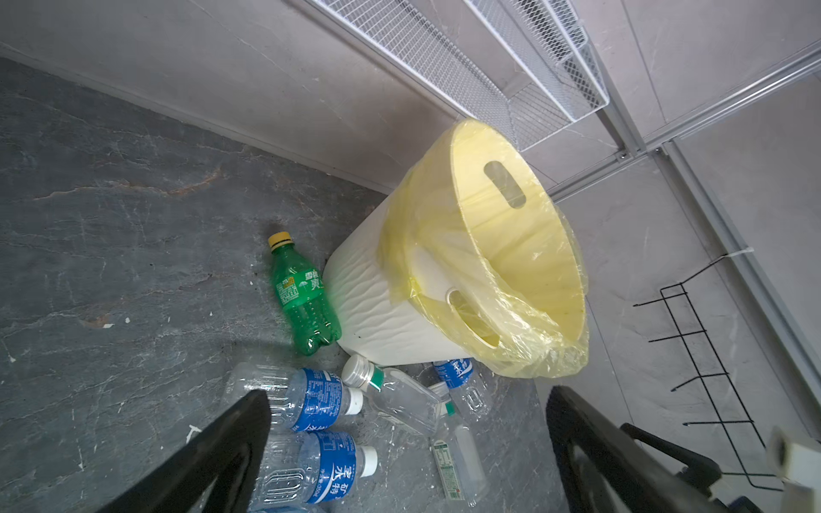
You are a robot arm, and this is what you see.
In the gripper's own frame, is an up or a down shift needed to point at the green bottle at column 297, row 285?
down
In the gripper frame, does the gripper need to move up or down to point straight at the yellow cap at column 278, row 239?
down
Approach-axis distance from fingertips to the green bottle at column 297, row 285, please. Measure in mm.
253mm
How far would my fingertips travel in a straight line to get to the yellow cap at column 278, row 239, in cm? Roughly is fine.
36cm
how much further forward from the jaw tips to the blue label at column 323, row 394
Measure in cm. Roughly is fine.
17cm
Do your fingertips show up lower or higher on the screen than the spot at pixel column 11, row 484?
higher
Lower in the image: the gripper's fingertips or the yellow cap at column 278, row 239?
the gripper's fingertips
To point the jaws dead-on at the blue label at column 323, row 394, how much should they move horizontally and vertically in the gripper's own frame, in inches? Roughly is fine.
left 4in / down 8in
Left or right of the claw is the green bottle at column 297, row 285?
left
